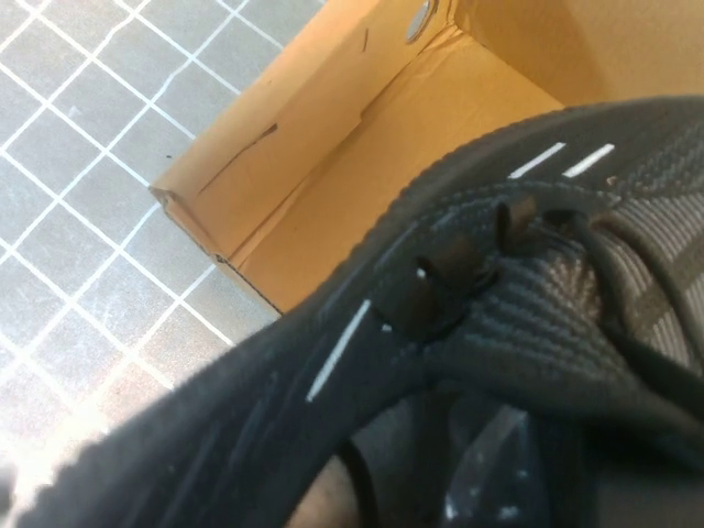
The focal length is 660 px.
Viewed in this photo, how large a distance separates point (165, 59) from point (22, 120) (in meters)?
0.092

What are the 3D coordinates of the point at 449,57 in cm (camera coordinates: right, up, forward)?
(6.2, 12.5, 39.0)

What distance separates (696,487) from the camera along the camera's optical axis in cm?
7.5

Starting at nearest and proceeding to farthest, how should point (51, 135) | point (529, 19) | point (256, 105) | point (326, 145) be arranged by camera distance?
1. point (256, 105)
2. point (529, 19)
3. point (326, 145)
4. point (51, 135)

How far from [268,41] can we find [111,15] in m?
0.099

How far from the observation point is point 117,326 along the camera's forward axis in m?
0.368

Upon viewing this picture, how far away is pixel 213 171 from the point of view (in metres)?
0.265

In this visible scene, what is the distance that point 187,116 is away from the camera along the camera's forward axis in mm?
394

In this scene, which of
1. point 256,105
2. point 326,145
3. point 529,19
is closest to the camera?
point 256,105

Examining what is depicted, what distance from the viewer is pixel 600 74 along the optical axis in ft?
1.070

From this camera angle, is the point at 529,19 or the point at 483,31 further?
the point at 483,31

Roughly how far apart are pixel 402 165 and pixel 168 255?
0.142 m

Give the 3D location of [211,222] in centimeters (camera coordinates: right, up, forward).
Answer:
(-6.0, 2.2, 30.2)

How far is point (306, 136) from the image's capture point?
32.5 centimetres

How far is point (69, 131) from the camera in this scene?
394 mm

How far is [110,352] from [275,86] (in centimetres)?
18.6

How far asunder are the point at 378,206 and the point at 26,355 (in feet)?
0.693

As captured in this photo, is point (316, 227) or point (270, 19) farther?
point (270, 19)

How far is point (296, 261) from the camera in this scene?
1.210 ft

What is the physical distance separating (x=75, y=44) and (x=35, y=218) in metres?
0.111

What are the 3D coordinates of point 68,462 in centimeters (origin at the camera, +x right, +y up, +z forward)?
(-14.5, -10.1, 35.4)

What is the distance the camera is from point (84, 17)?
1.345 ft

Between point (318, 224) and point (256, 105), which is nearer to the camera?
point (256, 105)
